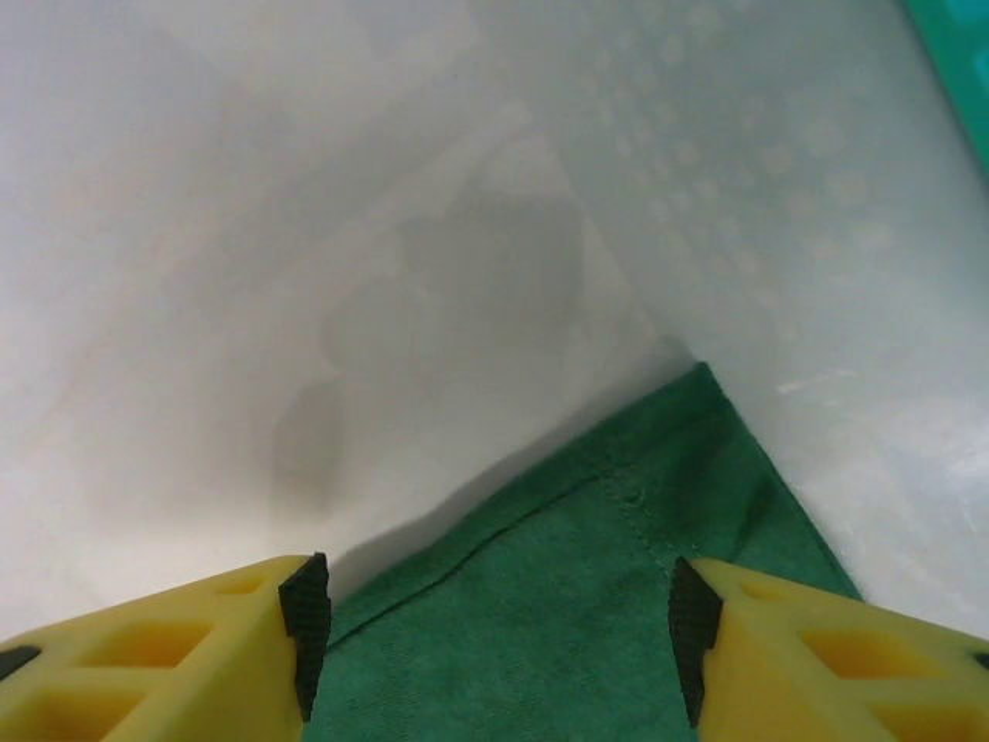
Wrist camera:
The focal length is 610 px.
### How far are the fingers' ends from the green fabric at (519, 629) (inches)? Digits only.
0.8

